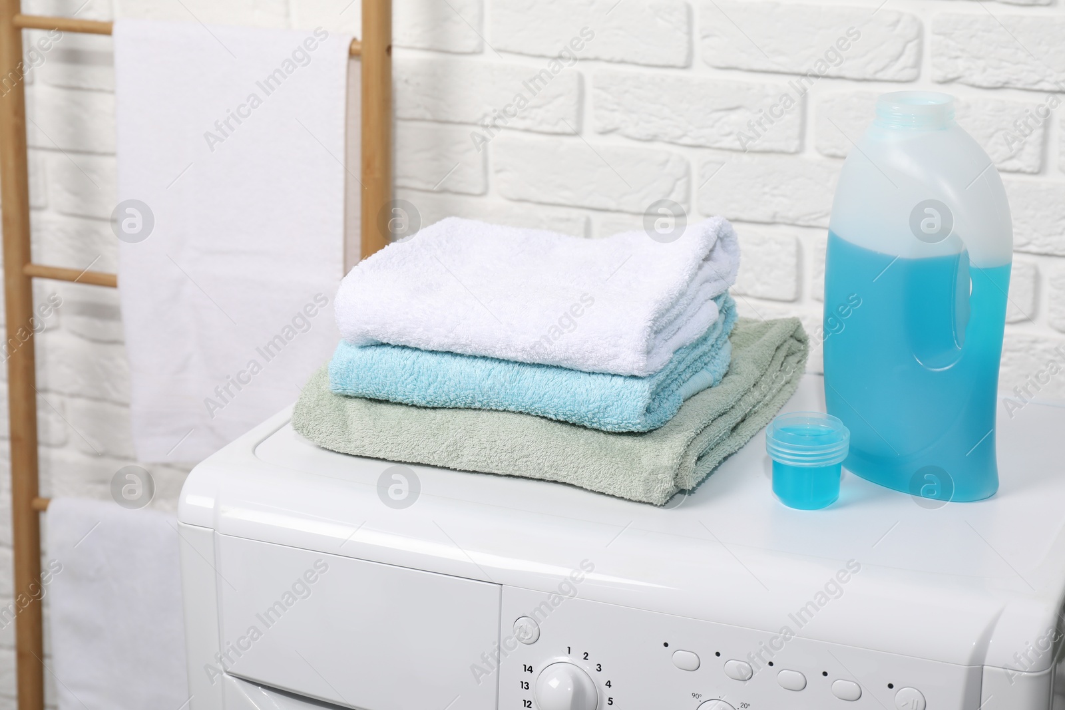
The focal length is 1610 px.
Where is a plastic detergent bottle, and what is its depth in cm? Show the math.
Location: (917, 303)
Edge pixels: (914, 92), (924, 497)
Size in the image = √((924 - 914)² + (497 - 92)²) = 405 px
Real size ≈ 26.9 cm
Depth = focal length · real size / size in the image = 1610 · 26.9 / 405 = 106.9 cm
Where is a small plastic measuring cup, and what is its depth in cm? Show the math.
Location: (807, 458)
Edge pixels: (807, 412), (807, 509)
Size in the image = 509 - 412 = 97 px
Real size ≈ 6.5 cm
Depth = focal length · real size / size in the image = 1610 · 6.5 / 97 = 107.9 cm
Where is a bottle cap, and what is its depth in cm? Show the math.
Location: (807, 438)
Edge pixels: (766, 438), (850, 441)
Size in the image = √((850 - 766)² + (441 - 438)²) = 84 px
Real size ≈ 5.6 cm
Depth = focal length · real size / size in the image = 1610 · 5.6 / 84 = 107.3 cm
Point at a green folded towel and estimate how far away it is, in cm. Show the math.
Location: (569, 442)
Edge pixels: (301, 433), (791, 395)
Size in the image = √((791 - 301)² + (433 - 395)²) = 491 px
Real size ≈ 34.4 cm
Depth = focal length · real size / size in the image = 1610 · 34.4 / 491 = 112.8 cm
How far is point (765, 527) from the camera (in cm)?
105.2
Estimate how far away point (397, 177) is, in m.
1.56
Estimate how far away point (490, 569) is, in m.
1.04
